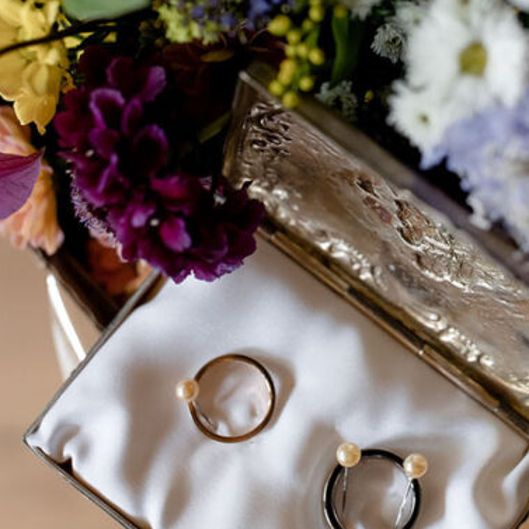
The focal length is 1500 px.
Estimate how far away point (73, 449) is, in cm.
32.6
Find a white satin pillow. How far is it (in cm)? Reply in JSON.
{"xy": [293, 466], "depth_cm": 33.1}
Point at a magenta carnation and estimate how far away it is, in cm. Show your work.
Position in the image: (149, 174)
Endpoints: (77, 68), (218, 277)
Apparent span = sqrt((218 - 77)^2 + (277 - 68)^2) = 252 px
True span ≈ 4.5 cm
Depth = focal length * true span / apparent span = 1500 * 4.5 / 252 = 26.8 cm
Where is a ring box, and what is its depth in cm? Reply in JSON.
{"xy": [365, 376], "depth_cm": 33.8}
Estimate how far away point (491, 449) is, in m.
0.338
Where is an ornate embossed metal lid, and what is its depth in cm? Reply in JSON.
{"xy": [441, 277], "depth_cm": 31.1}
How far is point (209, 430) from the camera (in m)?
0.331
